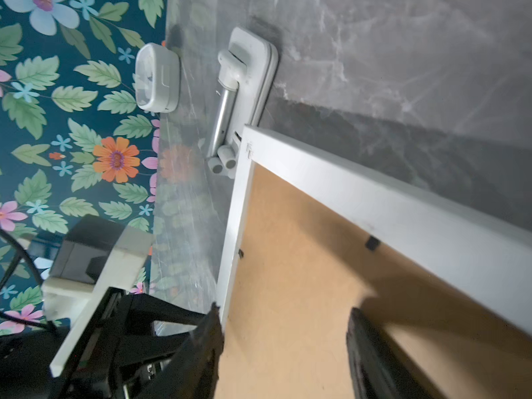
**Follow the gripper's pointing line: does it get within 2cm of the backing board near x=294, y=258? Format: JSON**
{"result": true}

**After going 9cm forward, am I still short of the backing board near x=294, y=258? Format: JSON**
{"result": false}

